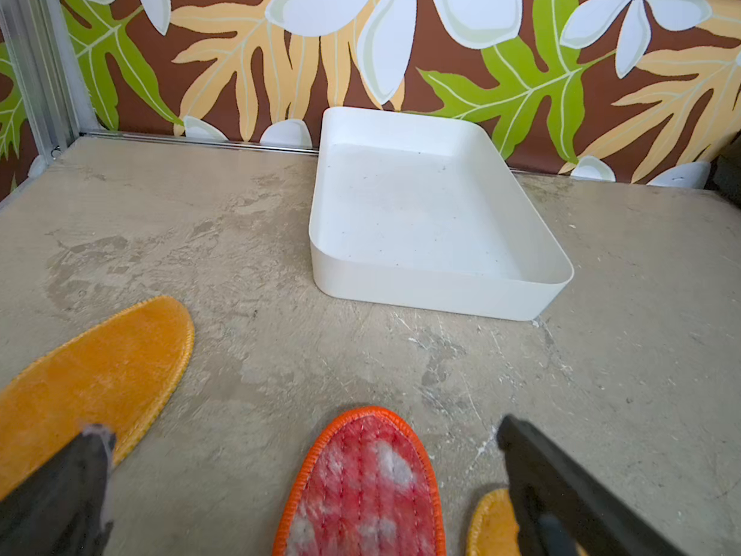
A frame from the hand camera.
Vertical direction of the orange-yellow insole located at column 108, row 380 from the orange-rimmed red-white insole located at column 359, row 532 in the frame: up
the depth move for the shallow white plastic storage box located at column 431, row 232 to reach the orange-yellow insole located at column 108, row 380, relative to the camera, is closer
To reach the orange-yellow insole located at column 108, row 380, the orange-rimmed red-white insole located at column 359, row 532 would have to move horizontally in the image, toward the left.
